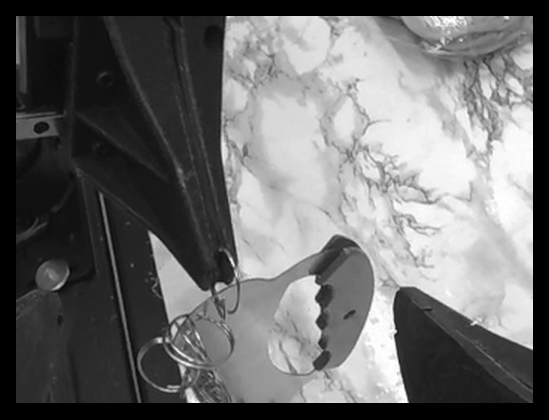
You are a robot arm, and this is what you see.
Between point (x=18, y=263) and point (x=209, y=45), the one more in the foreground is point (x=209, y=45).
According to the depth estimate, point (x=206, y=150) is 19.2cm from the camera.
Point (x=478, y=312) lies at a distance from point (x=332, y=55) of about 28.2cm.
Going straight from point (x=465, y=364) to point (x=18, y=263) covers 47.1cm.
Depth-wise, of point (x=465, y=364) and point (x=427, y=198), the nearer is point (x=465, y=364).
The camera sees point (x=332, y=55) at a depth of 56.7cm.
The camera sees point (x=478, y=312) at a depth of 41.0cm.
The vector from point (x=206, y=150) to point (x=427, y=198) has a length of 30.8cm.
